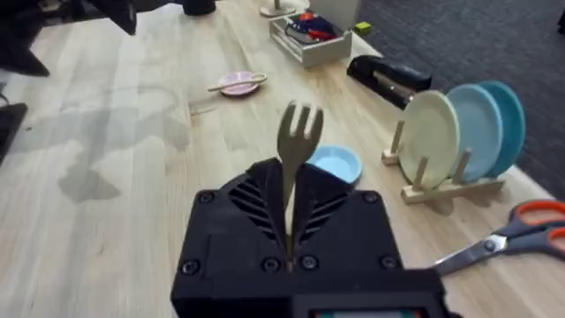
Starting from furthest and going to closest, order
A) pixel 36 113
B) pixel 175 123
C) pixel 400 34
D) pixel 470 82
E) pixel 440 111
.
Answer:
pixel 400 34 → pixel 470 82 → pixel 36 113 → pixel 175 123 → pixel 440 111

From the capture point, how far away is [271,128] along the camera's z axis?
1.699 ft

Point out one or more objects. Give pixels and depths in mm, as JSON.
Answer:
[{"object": "wooden fork", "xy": [294, 155], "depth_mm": 201}]

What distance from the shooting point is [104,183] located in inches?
17.62

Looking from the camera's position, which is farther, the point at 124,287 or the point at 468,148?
the point at 468,148

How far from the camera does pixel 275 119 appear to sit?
535mm

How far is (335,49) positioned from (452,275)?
1.554 ft

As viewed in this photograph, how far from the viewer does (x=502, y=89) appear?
35.1 cm

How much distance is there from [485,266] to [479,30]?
3092 mm

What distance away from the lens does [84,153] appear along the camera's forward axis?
0.499m

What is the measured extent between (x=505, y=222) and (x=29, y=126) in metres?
0.732

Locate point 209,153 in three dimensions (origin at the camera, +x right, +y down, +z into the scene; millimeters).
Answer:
(-115, -2, 482)

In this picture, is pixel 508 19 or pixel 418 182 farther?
pixel 508 19

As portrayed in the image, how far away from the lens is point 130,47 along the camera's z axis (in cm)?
78.3

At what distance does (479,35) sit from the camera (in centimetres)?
270.5

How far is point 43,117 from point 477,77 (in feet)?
8.000

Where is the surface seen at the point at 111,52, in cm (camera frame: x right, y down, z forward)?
(-41.3, -24.1, 76.2)

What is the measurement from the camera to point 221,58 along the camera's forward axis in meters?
0.711
